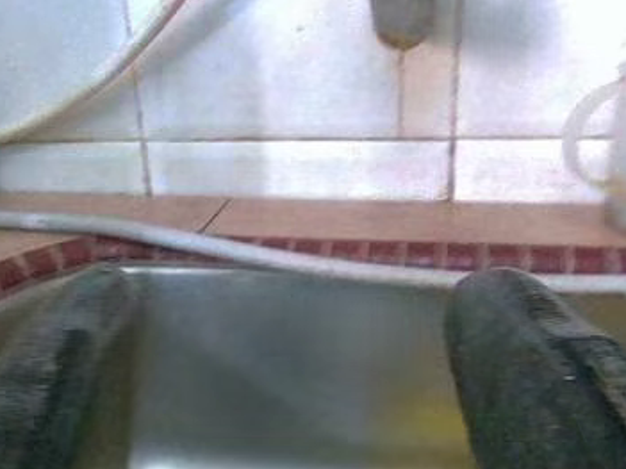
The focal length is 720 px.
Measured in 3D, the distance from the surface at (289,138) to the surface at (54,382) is 36.8 cm.
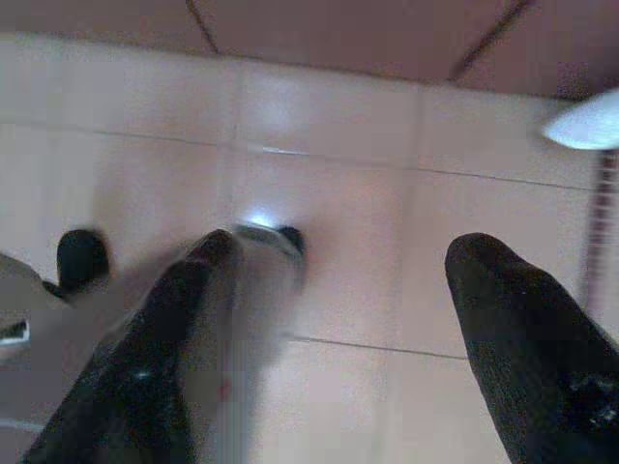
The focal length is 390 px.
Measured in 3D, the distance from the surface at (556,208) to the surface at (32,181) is 86.0 cm.
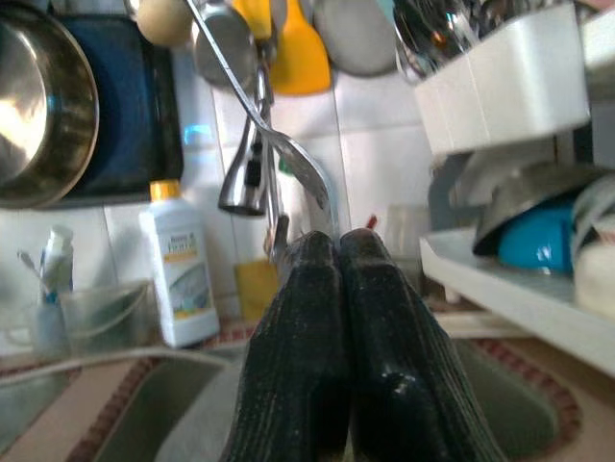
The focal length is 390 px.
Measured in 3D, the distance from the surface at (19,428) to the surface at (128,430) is 9.7 cm.
